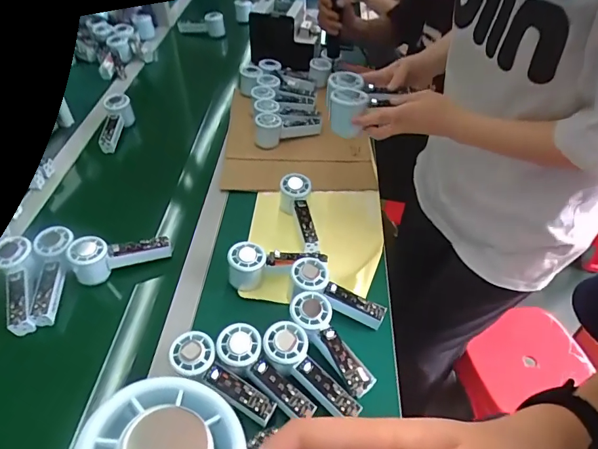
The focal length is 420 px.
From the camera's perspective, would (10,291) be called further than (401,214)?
No

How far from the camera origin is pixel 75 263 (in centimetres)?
62.8

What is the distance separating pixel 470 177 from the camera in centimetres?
70.4

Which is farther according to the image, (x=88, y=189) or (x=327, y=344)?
(x=88, y=189)

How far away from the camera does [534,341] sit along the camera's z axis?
97.4 cm

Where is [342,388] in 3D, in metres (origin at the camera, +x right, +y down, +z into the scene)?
(0.055, 0.207, 0.534)

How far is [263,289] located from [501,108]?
470 mm

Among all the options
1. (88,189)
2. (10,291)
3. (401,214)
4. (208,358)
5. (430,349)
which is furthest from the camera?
(401,214)

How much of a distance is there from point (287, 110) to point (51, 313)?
60.2 centimetres

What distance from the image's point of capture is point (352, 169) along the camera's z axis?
34.90 inches

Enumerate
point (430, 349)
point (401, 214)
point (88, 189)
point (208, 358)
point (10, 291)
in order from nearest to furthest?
point (208, 358) → point (10, 291) → point (430, 349) → point (88, 189) → point (401, 214)

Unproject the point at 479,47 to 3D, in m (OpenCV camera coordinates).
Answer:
(0.268, -0.262, 0.629)

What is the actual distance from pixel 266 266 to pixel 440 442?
492 mm

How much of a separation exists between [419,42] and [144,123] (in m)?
0.98

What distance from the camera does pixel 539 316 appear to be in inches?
40.77

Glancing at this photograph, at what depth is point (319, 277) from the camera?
618mm

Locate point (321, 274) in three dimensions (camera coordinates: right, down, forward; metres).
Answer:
(0.034, 0.074, 0.630)

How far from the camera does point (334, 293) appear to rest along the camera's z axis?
62.8 cm

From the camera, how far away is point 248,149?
35.22 inches

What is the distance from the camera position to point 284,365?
0.54 meters

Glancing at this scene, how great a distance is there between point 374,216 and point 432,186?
12.7 cm

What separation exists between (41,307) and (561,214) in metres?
0.78

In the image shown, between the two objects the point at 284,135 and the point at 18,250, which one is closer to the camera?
the point at 18,250
